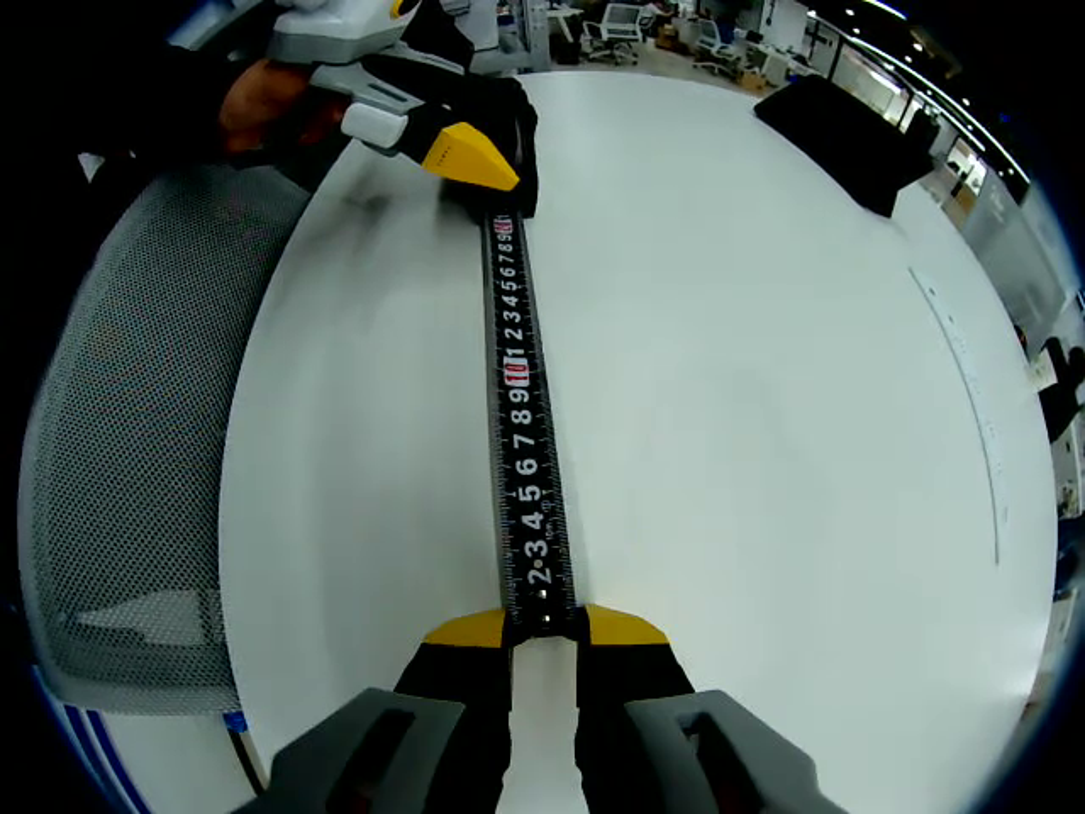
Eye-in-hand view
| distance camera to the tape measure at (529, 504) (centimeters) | 12.1 |
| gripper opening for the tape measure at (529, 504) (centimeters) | 2.2 |
